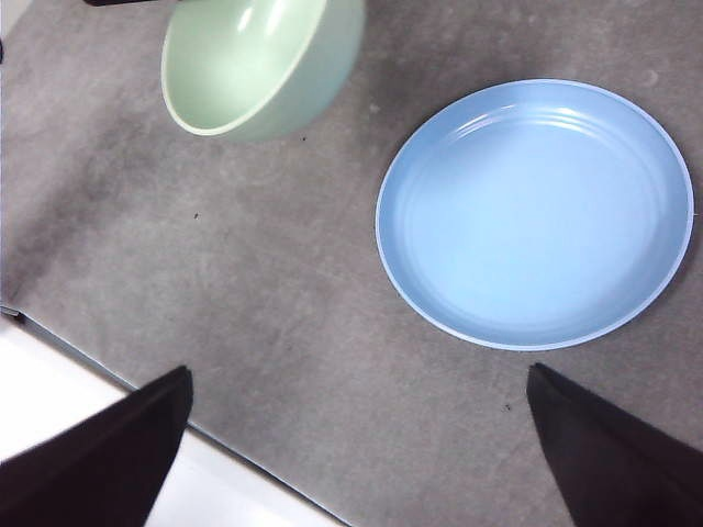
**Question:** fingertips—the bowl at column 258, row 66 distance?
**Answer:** 27.1 centimetres

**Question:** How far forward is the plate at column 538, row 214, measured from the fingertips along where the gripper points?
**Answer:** 23.1 centimetres

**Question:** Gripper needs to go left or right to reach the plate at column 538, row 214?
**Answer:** right

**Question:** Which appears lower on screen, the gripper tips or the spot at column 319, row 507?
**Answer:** the spot at column 319, row 507

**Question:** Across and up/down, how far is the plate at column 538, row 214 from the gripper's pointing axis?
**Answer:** 12.4 centimetres right and 2.2 centimetres down

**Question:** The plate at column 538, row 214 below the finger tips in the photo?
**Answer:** no

